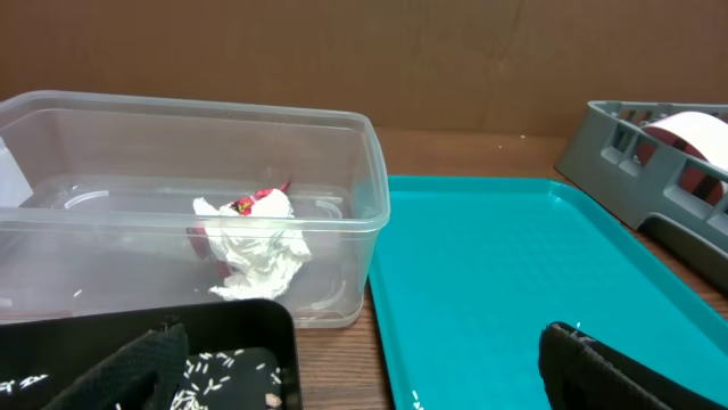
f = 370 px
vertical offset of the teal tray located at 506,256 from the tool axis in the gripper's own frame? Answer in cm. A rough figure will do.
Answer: down by 14cm
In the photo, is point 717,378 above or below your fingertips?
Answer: below
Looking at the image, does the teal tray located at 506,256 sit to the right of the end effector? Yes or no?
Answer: yes
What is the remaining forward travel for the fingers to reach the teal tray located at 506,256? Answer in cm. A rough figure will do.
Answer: approx. 24cm
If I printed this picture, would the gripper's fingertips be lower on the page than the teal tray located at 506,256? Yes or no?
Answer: yes
